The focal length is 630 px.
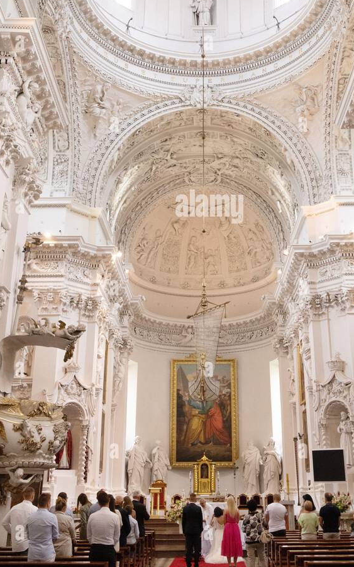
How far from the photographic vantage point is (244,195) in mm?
25933

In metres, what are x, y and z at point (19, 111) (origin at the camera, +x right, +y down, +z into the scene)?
(-2.53, -2.76, 10.00)

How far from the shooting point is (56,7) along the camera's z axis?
49.4ft

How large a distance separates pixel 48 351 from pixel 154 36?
1181cm

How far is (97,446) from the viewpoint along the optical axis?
19196 mm

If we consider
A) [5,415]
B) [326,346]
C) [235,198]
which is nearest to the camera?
[5,415]

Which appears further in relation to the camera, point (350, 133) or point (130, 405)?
point (130, 405)

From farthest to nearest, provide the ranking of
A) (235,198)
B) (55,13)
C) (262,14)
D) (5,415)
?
(235,198) → (262,14) → (55,13) → (5,415)

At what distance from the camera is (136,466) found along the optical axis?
27.4 metres

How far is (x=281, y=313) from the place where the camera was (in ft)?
81.5

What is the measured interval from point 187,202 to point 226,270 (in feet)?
15.2

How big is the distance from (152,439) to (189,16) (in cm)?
1850

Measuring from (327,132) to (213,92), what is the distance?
411 centimetres

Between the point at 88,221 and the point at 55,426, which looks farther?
the point at 88,221

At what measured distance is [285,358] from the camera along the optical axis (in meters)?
25.0

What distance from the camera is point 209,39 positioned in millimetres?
21897

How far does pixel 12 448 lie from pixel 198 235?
22.3 metres

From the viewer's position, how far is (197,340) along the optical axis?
2281cm

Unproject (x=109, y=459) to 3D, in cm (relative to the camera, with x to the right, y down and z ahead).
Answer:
(-233, 615, 2262)

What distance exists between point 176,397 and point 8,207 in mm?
21327

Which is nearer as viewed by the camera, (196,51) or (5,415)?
(5,415)

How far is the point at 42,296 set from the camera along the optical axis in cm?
1826

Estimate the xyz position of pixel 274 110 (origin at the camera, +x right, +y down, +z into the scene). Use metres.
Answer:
(3.21, -5.70, 20.16)
